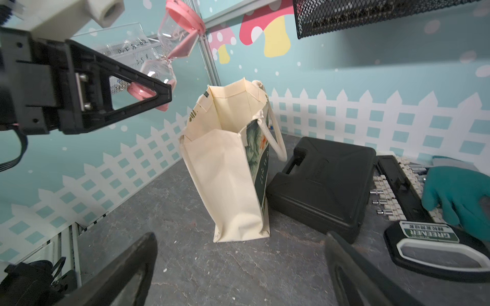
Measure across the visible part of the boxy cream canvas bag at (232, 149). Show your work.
Physical size ≈ 38.5 cm
Edges: (209, 85), (265, 237)
Apparent size = √((265 - 209)² + (237 - 85)²) = 162 px
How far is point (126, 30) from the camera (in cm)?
55.6
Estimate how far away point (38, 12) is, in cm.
12.6
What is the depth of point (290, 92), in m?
0.630
